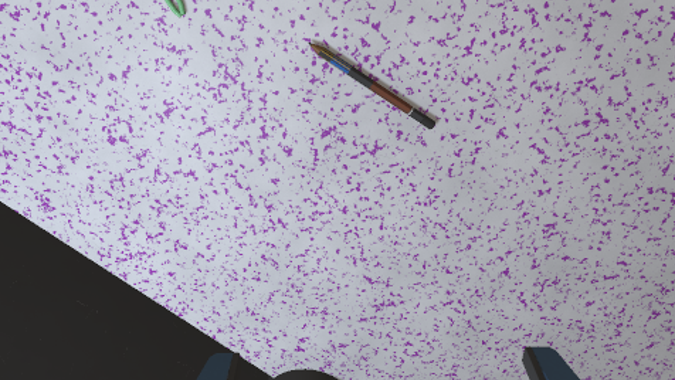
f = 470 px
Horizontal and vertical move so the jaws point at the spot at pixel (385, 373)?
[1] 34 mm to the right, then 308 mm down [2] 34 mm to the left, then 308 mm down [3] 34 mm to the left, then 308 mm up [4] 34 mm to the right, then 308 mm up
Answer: 1
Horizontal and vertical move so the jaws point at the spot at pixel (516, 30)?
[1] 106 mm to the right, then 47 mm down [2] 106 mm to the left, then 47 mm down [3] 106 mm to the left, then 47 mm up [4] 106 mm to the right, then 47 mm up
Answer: 4
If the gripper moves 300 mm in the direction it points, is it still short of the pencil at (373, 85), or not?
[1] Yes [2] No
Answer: 2
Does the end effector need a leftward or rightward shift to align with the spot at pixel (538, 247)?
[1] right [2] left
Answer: 1
